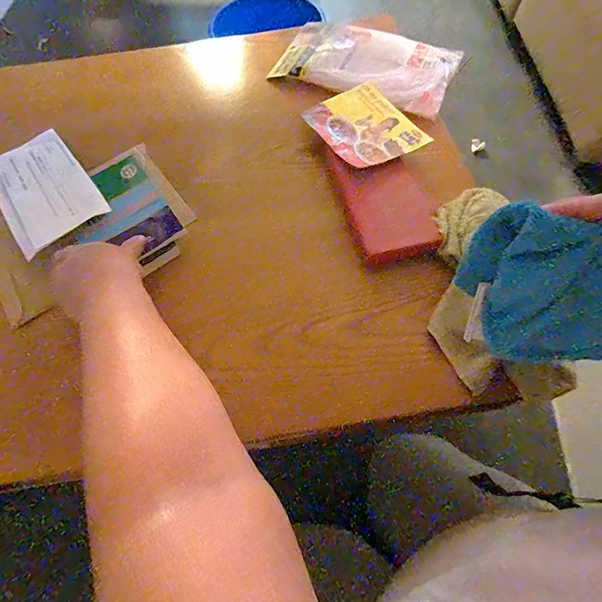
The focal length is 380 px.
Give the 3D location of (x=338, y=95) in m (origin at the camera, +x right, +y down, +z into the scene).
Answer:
(0.049, -0.275, 0.490)

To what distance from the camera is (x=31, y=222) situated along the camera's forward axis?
395 millimetres

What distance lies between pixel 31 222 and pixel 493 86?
4.687 ft

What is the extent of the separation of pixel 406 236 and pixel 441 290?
0.067 metres

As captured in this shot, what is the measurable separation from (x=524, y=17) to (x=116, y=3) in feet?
4.845

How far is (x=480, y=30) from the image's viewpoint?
1202 millimetres

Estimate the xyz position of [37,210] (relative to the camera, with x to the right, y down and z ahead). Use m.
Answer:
(-0.299, -0.104, 0.405)

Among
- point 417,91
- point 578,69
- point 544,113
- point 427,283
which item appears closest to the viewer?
point 427,283

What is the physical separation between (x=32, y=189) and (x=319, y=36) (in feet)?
1.504

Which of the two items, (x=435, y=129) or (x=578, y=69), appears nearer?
(x=435, y=129)

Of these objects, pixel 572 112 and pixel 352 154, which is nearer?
pixel 352 154

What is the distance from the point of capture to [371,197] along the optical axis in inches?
16.48

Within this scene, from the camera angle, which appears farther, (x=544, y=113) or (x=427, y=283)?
(x=544, y=113)

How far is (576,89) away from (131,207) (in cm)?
96.1

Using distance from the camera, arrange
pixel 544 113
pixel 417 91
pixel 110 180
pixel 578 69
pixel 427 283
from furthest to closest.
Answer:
1. pixel 544 113
2. pixel 578 69
3. pixel 417 91
4. pixel 110 180
5. pixel 427 283

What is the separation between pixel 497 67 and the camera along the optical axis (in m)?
1.171

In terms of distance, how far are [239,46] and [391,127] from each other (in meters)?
0.308

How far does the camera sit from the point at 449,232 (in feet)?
1.306

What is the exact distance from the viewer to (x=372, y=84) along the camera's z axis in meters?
0.487

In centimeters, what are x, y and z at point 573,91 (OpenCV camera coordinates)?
(59.3, -46.2, 84.0)

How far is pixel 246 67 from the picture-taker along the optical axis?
1.820 feet

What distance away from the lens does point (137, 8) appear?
56.84 inches

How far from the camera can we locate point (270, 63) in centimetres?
54.4
